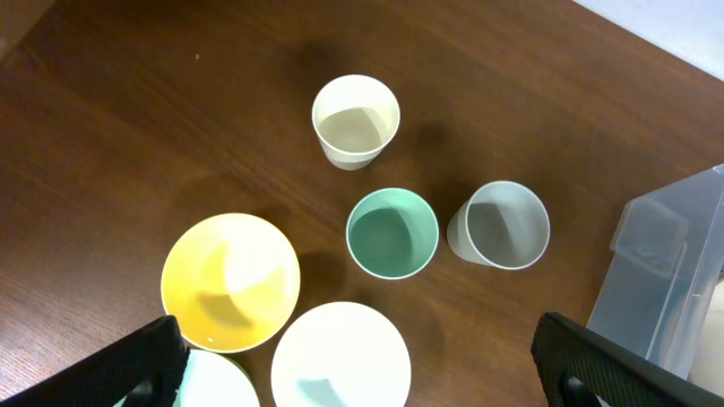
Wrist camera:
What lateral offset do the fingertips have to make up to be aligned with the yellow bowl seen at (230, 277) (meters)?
left: 0.132
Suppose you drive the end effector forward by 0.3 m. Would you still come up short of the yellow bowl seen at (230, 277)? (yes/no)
no
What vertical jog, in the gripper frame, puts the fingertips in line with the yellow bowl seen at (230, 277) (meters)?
down: 0.154
